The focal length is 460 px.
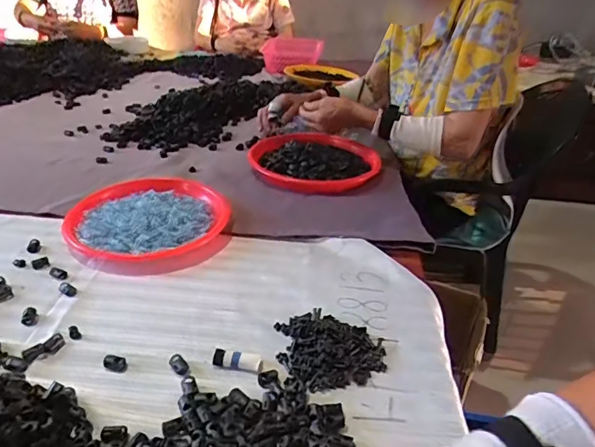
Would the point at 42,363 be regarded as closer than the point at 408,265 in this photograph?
Yes

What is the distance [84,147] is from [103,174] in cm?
13.2

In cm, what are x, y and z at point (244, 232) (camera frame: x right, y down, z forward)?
(-7.7, 1.3, 67.0)

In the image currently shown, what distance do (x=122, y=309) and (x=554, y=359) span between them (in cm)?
121.3

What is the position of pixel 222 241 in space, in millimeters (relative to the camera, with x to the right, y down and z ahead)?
(-107, 25, 654)

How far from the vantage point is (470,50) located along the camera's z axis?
59.8 centimetres

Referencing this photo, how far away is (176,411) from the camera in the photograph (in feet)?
1.351

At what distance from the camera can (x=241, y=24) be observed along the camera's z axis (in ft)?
4.717

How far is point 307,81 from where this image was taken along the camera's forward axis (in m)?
1.060

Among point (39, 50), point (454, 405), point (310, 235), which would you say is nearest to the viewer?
point (454, 405)

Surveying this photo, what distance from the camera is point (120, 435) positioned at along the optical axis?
0.386 metres

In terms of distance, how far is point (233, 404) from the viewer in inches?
16.35

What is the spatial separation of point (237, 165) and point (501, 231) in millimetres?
505

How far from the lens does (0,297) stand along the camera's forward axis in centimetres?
52.7

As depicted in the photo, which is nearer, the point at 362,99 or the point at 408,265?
the point at 408,265

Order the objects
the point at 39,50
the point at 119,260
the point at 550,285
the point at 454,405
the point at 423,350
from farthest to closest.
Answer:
the point at 39,50 → the point at 550,285 → the point at 119,260 → the point at 423,350 → the point at 454,405

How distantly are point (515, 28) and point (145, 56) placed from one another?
45.00 inches

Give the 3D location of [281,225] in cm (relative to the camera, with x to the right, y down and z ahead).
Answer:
(-2.4, 0.2, 67.5)

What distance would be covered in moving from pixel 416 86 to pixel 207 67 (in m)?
0.720

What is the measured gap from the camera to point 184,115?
3.163 ft

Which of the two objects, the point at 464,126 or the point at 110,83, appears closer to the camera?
the point at 464,126

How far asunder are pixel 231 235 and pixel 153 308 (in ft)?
0.552

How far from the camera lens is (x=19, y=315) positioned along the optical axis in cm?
51.5
